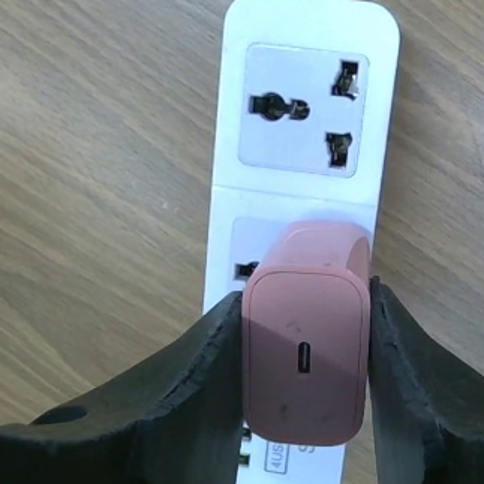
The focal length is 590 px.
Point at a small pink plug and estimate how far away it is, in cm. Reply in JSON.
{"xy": [307, 292], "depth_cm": 12.7}
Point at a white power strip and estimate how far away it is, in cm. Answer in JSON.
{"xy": [307, 60], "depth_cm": 16.0}
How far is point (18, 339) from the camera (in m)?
0.22
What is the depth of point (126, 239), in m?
0.21
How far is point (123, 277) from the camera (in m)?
0.21
